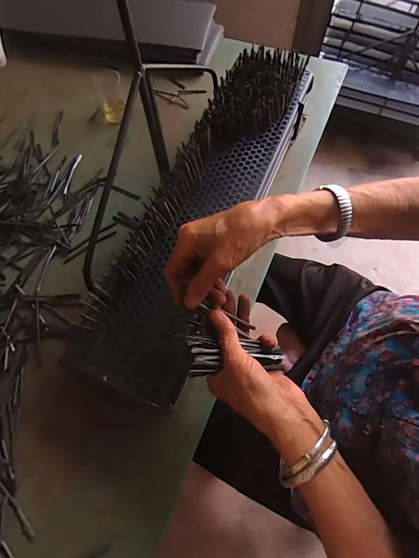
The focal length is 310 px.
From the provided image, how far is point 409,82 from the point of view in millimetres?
1312

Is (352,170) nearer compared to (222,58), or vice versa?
(222,58)

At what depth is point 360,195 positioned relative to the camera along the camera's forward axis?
0.335 meters

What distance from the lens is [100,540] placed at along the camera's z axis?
0.364 metres

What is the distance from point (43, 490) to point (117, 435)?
0.340 feet

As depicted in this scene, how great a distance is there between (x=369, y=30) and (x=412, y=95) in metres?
0.330

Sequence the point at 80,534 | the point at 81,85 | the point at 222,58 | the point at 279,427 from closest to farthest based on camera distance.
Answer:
1. the point at 279,427
2. the point at 80,534
3. the point at 81,85
4. the point at 222,58

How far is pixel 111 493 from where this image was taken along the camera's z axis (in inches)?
15.11

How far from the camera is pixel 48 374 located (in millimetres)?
432

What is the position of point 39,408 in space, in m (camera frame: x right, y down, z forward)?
(-0.228, 0.174, 0.418)

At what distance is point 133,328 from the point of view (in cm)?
38.6

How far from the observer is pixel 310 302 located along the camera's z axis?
0.543 m

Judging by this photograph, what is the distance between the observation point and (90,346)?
38.5 centimetres

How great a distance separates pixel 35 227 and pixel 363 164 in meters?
1.389

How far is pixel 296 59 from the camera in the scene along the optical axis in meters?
0.535

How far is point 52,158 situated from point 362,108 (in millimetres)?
1228

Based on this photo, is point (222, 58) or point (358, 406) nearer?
point (358, 406)

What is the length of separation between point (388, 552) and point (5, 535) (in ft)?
1.332

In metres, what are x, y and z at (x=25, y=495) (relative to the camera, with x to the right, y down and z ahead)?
(-0.226, 0.266, 0.383)

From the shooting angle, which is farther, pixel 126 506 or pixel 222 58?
pixel 222 58

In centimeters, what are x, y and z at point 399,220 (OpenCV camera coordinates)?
(21.7, -6.7, 35.6)

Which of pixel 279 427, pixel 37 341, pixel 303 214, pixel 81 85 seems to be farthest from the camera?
pixel 81 85

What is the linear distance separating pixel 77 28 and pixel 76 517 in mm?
997
